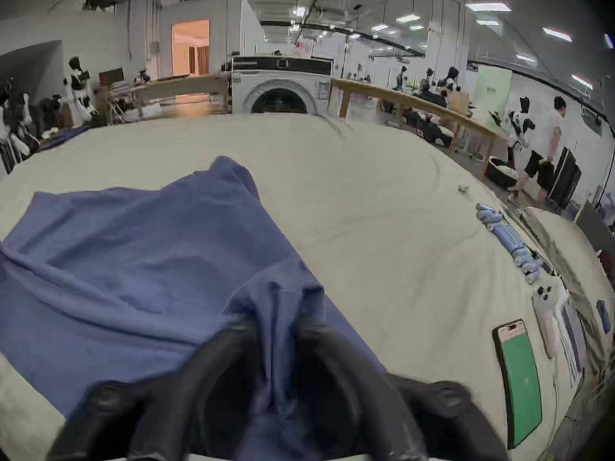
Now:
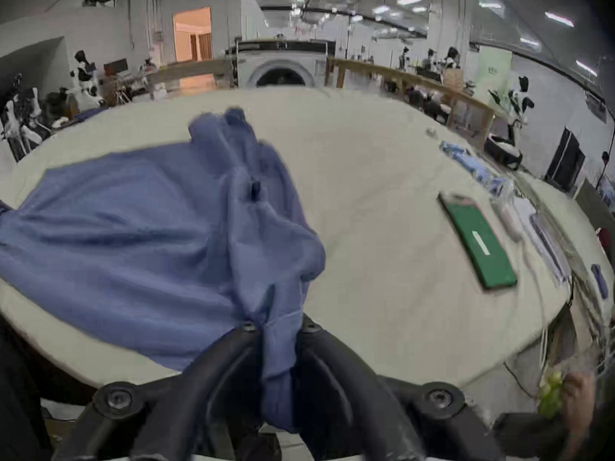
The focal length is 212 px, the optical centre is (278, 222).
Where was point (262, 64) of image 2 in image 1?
[260, 83]
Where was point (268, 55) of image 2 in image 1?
[267, 74]
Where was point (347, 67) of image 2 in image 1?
[350, 91]
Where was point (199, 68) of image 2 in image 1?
[195, 84]
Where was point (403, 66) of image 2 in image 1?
[401, 86]
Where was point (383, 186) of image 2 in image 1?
[438, 340]
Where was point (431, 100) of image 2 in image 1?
[431, 122]
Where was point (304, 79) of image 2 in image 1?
[304, 103]
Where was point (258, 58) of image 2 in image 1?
[256, 77]
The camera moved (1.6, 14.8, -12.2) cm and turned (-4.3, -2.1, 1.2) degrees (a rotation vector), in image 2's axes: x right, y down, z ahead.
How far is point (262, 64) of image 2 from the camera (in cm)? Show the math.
Same point in image 1: (260, 83)
Lens distortion: too large to triangulate
Depth by eye ≈ 113.3 cm
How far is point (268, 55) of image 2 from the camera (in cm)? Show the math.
Same point in image 1: (267, 74)
Lens distortion: too large to triangulate
Depth by eye ≈ 108.9 cm
